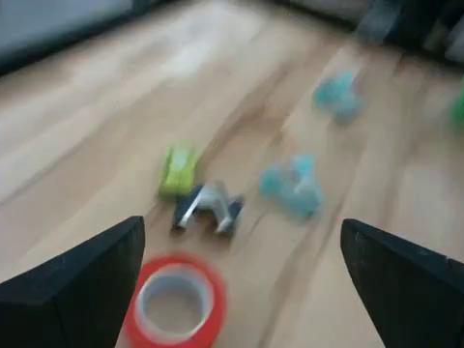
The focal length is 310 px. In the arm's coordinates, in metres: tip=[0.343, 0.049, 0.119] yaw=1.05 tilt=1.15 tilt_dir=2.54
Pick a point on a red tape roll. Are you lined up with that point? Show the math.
Red tape roll: pixel (172, 304)
Where the gripper would land if lowered straight down: (200, 336)
Error right in the image ~ -0.017 m
Error up in the image ~ 0.026 m
Image right, in the arm's axes = (cos(yaw), sin(yaw)) = (cos(1.05), sin(1.05)) = (0.498, 0.867)
Image up, in the arm's axes = (-sin(yaw), cos(yaw)) = (-0.867, 0.498)
Move = error right * image right + error up * image up = -0.017 * (0.498, 0.867) + 0.026 * (-0.867, 0.498) = (-0.031, -0.002) m
Target = tip + move = (0.343, 0.049) + (-0.031, -0.002) = (0.312, 0.047) m
Distance to move = sqrt((-0.031)**2 + (-0.002)**2) = 0.031 m
Lined up (within 0.02 m)? 0.031 >= 0.02, so no
